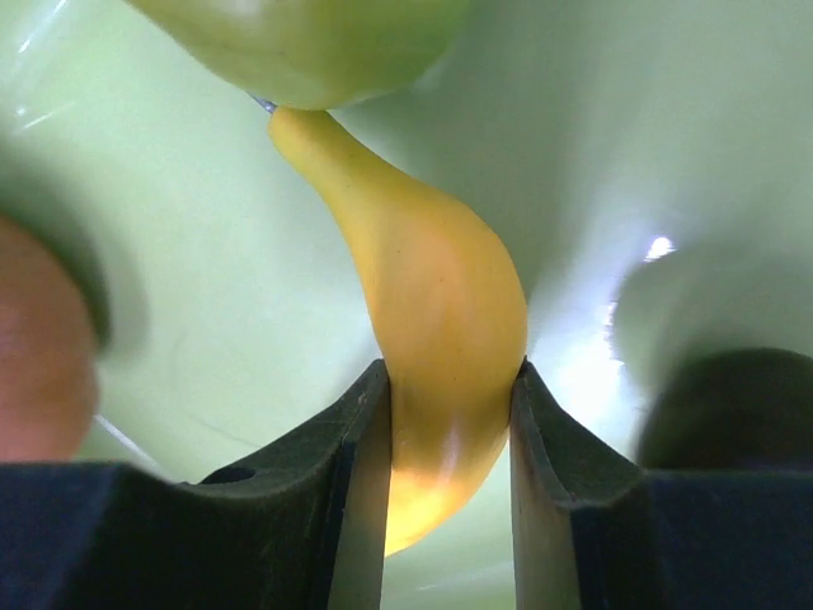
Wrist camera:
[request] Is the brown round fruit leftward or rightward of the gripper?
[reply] left
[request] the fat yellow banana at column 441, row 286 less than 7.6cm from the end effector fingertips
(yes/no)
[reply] Yes
